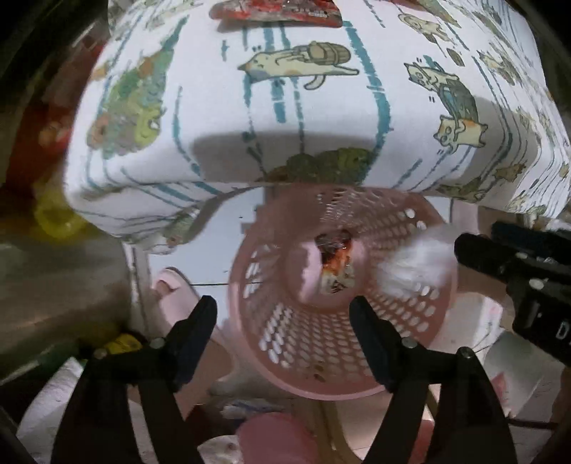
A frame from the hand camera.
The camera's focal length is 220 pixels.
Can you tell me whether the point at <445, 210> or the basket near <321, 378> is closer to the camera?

the basket near <321, 378>

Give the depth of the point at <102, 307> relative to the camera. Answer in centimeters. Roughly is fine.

31 centimeters

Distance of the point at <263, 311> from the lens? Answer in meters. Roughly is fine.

0.28 meters

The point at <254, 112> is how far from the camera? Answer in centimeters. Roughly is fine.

8 centimeters

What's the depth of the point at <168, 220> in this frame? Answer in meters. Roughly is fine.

0.23 meters

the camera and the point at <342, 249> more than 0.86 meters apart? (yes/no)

no

